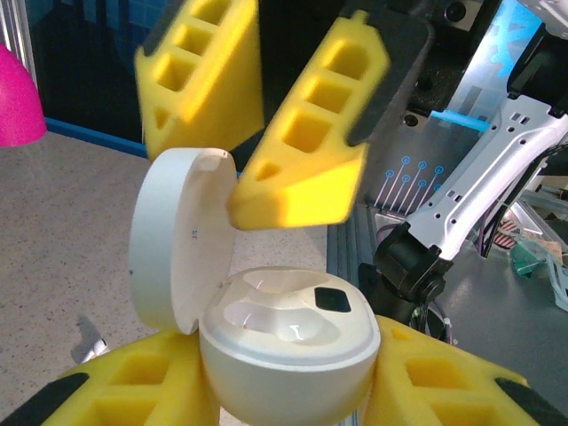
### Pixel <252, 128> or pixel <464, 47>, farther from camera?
The more distant is pixel <252, 128>.

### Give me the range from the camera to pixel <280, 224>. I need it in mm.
I'd say 99 millimetres.

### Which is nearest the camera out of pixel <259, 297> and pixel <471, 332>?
I'd say pixel <259, 297>.

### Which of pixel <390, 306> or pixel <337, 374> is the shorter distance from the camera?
Pixel <337, 374> is in front.

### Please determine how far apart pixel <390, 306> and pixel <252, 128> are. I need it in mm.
Just about 397 millimetres.

